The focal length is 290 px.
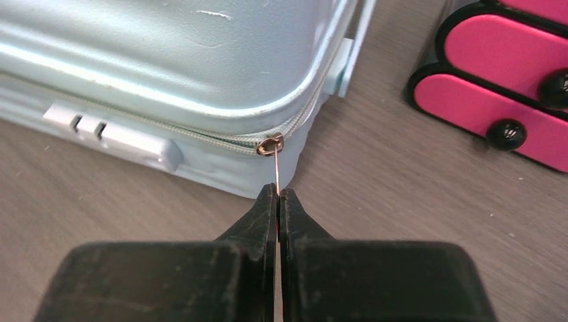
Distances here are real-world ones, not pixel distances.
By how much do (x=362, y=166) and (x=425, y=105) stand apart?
0.323 feet

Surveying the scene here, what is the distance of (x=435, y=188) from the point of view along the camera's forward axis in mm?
273

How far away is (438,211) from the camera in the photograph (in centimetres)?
26.3

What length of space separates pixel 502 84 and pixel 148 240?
32.5cm

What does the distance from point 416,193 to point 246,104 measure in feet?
0.662

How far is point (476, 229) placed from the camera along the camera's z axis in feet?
0.842

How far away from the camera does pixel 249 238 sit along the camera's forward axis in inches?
3.23

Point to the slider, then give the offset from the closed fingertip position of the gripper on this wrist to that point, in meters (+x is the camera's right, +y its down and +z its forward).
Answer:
(270, 143), offset (-0.005, -0.026, 0.005)

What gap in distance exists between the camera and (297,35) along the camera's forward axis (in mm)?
120

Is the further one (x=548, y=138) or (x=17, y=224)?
(x=548, y=138)

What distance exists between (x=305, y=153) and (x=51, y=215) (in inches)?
8.87

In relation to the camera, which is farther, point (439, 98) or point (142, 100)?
point (439, 98)

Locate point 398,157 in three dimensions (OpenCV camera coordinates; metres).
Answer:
(0.113, -0.005, 0.288)

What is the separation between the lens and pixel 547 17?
19.8cm

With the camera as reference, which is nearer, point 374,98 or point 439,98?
point 439,98

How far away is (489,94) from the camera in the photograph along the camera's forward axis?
0.256 metres

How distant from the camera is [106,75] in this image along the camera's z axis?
14.3 cm

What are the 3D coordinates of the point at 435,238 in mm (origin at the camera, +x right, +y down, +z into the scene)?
(130, 67, 251)
